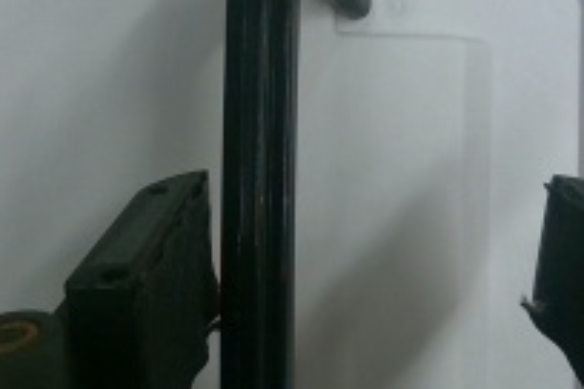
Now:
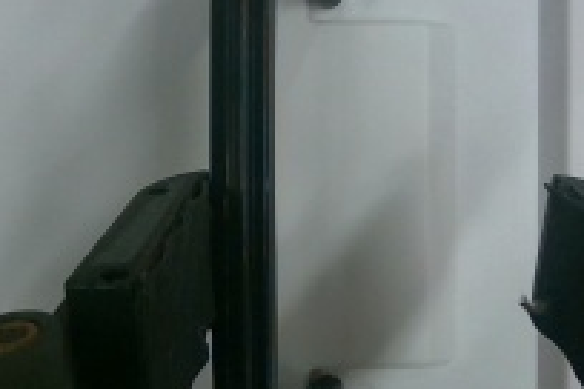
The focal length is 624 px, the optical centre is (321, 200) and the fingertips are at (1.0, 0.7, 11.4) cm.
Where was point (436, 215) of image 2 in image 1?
[466, 230]
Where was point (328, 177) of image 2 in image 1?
[345, 195]
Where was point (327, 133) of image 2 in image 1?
[349, 150]
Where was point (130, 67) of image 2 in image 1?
[134, 76]
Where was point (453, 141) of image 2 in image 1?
[486, 162]
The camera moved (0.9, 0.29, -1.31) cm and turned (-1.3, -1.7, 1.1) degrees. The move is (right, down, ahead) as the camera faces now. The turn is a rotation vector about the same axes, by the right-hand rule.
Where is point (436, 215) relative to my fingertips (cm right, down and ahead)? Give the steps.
In image 1: (466, 230)
Lens distortion: small
Corrected for the turn = (466, 230) rotated by (1.3, 1.7, -1.1) degrees = (486, 213)
Parallax in x = 486 − 436 = 50 px
Pixels from centre = 486 − 321 = 165 px
Depth = (focal length × move right − pixels from centre × move ahead) / parallax = (624 × 0.9 − 165 × (-1.31)) / 50 = (561.6 − (-216.15)) / 50 = 777.75 / 50 = 15.6 cm
Right of the camera = (x − centre x) × depth / focal length = (436 − 321) × 15.6 / 624 = 2.9 cm
Down from the camera = (y − centre y) × depth / focal length = (215 − 200) × 15.6 / 624 = 0.4 cm
From the fingertips = (right, down, depth) − fingertips = (2.9, 0.4, 15.6) − (1.0, 0.7, 11.4) = (1.9, -0.3, 4.2) cm
Between the fingers? no
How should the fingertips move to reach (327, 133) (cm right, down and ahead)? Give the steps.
In image 1: (349, 150)
Lens distortion: small
Corrected for the turn = (349, 150) rotated by (1.3, 1.7, -1.1) degrees = (367, 135)
Parallax in x = 367 − 327 = 40 px
Pixels from centre = 367 − 321 = 46 px
Depth = (focal length × move right − pixels from centre × move ahead) / parallax = (624 × 0.9 − 46 × (-1.31)) / 40 = (561.6 − (-60.26)) / 40 = 621.86 / 40 = 15.5 cm
Right of the camera = (x − centre x) × depth / focal length = (327 − 321) × 15.5 / 624 = 0.1 cm
Down from the camera = (y − centre y) × depth / focal length = (133 − 200) × 15.5 / 624 = -1.7 cm
From the fingertips = (right, down, depth) − fingertips = (0.1, -1.7, 15.5) − (1.0, 0.7, 11.4) = (-0.9, -2.4, 4.1) cm
Between the fingers? no
